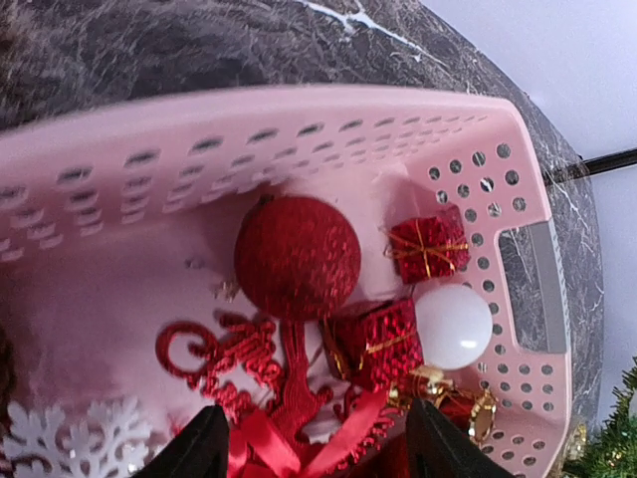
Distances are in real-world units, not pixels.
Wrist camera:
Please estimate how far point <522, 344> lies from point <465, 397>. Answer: Approx. 5.1 cm.
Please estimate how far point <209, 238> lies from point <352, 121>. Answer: Approx. 7.7 cm.
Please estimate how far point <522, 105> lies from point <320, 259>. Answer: Approx. 43.5 cm.
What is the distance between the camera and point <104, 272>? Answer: Approx. 11.2 cm.
